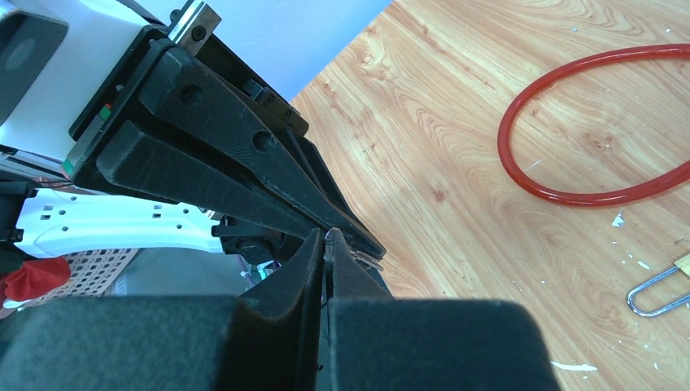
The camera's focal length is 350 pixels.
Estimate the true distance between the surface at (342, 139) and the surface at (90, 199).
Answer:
33.3 cm
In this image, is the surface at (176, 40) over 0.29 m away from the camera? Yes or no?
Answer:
No
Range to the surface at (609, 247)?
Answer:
31.5 cm
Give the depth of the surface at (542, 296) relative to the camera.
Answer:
33.0 cm
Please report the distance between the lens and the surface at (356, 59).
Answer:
59.1 cm
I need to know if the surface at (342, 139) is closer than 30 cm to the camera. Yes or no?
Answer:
No
